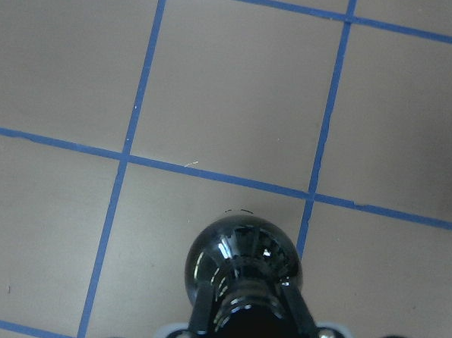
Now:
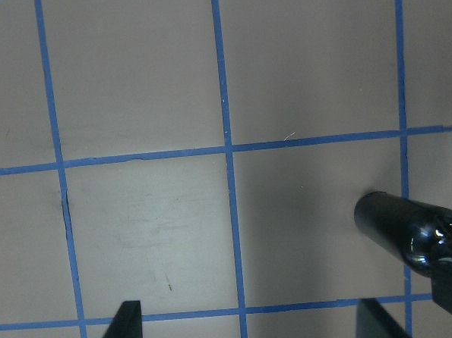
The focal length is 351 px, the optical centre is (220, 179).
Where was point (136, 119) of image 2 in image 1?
[41, 97]
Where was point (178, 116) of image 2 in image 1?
[84, 108]
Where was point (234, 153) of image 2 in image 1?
[129, 163]
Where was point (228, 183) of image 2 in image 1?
[111, 193]
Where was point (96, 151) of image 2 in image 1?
out of view
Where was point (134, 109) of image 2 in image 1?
[43, 87]
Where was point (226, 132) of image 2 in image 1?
[127, 139]
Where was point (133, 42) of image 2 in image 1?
[66, 23]
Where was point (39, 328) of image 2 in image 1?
out of view
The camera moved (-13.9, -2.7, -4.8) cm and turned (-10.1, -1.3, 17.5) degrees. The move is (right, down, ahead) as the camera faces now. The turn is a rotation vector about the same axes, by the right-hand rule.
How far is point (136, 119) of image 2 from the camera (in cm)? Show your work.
Same point in image 1: (41, 97)
Lens distortion: small
Corrected for the turn = (41, 97) rotated by (10.1, 1.3, -17.5) degrees = (17, 91)
Parallax in x = 17 − 136 = -119 px
Pixels from centre = 17 − 220 = -203 px
Depth = (focal length × move right − pixels from centre × move ahead) ÷ parallax = (351 × (-13.9) − (-203) × (-4.8)) ÷ (-119) = (-4878.9 − 974.4) ÷ (-119) = -5853.3 ÷ (-119) = 49.2 cm
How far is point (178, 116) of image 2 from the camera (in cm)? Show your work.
Same point in image 1: (84, 108)
Lens distortion: small
Corrected for the turn = (84, 108) rotated by (10.1, 1.3, -17.5) degrees = (63, 88)
Parallax in x = 63 − 178 = -115 px
Pixels from centre = 63 − 220 = -157 px
Depth = (focal length × move right − pixels from centre × move ahead) ÷ parallax = (351 × (-13.9) − (-157) × (-4.8)) ÷ (-115) = (-4878.9 − 753.6) ÷ (-115) = -5632.5 ÷ (-115) = 49.0 cm
